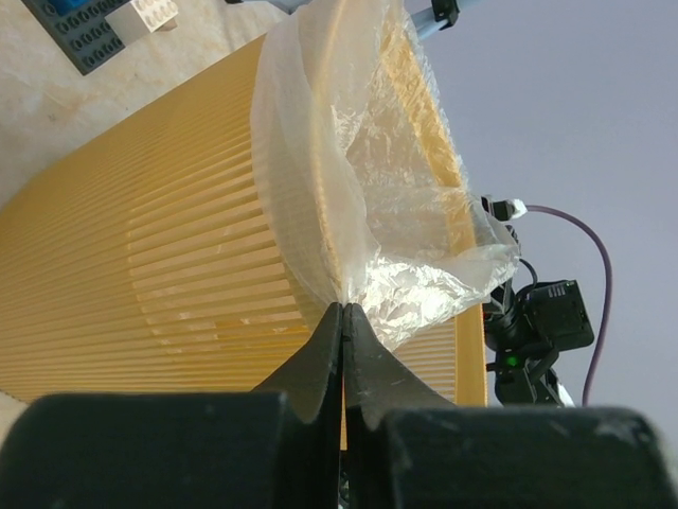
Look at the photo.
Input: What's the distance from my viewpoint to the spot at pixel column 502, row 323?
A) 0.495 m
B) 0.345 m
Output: A) 0.495 m
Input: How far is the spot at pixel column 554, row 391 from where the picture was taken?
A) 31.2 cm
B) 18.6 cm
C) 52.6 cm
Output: C) 52.6 cm
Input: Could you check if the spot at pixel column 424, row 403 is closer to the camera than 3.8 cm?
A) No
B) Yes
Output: A) No
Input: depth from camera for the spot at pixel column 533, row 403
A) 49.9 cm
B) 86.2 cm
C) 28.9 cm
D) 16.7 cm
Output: A) 49.9 cm
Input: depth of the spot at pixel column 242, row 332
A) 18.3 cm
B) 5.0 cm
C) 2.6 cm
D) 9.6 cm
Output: A) 18.3 cm
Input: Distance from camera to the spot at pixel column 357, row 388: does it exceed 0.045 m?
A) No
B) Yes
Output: B) Yes
